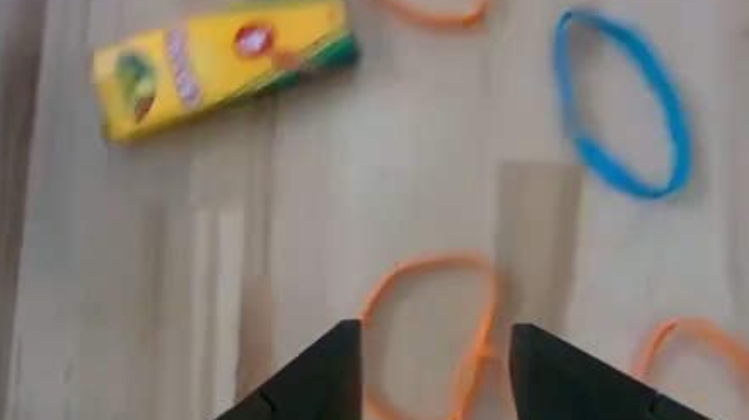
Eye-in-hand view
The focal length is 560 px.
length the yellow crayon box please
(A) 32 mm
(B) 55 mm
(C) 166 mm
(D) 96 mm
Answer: (D)
